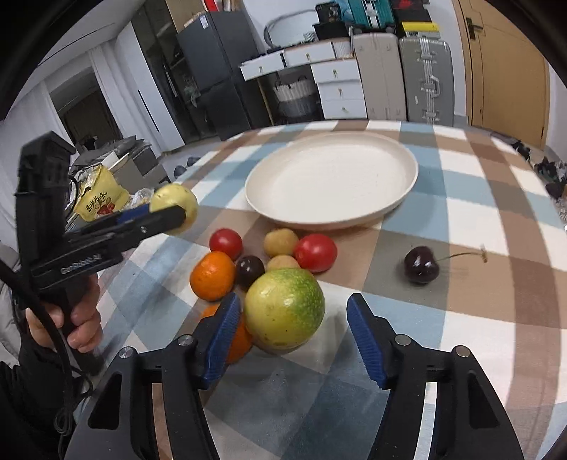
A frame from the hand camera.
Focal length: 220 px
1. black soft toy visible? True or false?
False
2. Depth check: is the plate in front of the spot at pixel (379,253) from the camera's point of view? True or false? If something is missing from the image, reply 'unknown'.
False
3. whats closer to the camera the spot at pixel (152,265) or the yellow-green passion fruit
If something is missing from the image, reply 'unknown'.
yellow-green passion fruit
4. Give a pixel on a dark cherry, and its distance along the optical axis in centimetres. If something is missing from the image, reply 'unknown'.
(250,270), 19.0 cm
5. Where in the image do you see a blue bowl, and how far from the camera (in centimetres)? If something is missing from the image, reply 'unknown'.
unknown
